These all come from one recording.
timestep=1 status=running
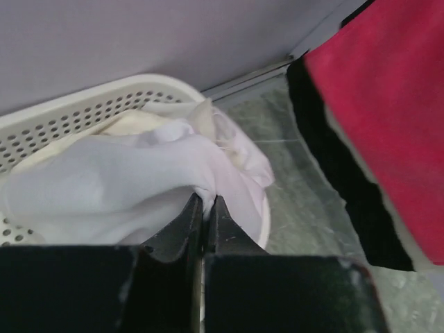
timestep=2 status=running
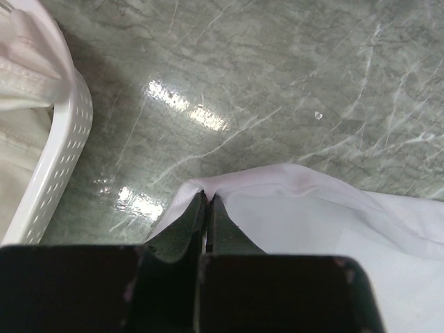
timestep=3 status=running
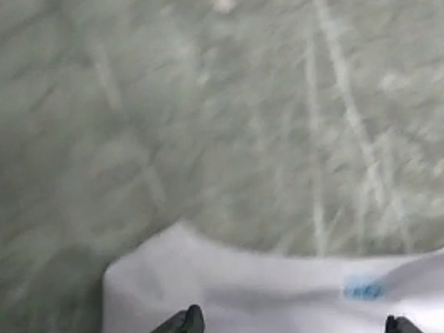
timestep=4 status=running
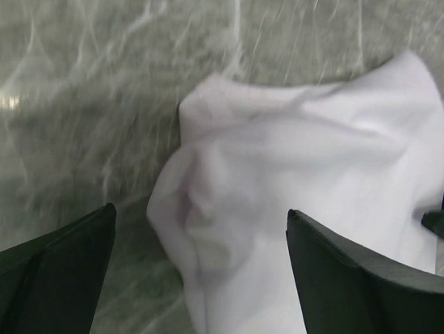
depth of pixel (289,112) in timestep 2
Along the camera's viewing axis, pixel (289,112) in timestep 2 is 0.236 m out.
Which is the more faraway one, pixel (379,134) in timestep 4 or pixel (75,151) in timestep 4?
Of pixel (379,134) in timestep 4 and pixel (75,151) in timestep 4, the one farther from the camera is pixel (379,134) in timestep 4.
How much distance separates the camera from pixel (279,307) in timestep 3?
Measured from the camera, pixel (279,307) in timestep 3 is 0.212 m away.
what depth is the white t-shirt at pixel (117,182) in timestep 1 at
The z-distance from the camera to the white t-shirt at pixel (117,182) in timestep 1 is 0.162 m.
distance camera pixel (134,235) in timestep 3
The distance from the camera to pixel (134,235) in timestep 3 is 0.210 m.
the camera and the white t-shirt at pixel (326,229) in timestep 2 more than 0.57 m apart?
Nope.
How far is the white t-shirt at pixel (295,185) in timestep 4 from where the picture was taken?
The camera is separated from the white t-shirt at pixel (295,185) in timestep 4 by 0.189 m.
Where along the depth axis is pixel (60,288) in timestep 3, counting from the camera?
The range from the camera to pixel (60,288) in timestep 3 is 0.195 m.
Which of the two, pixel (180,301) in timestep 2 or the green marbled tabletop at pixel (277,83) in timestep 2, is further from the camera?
Of the two, pixel (180,301) in timestep 2 and the green marbled tabletop at pixel (277,83) in timestep 2, the farther is the green marbled tabletop at pixel (277,83) in timestep 2.
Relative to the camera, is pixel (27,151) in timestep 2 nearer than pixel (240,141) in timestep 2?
Yep.
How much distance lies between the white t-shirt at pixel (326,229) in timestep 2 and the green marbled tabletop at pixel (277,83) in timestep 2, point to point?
From the white t-shirt at pixel (326,229) in timestep 2 to the green marbled tabletop at pixel (277,83) in timestep 2 it is 0.135 m.
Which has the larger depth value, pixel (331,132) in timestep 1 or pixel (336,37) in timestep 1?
When pixel (331,132) in timestep 1 and pixel (336,37) in timestep 1 are compared by camera distance, the farther is pixel (331,132) in timestep 1.
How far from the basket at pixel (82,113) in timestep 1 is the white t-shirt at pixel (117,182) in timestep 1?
From the white t-shirt at pixel (117,182) in timestep 1 to the basket at pixel (82,113) in timestep 1 it is 0.146 m.
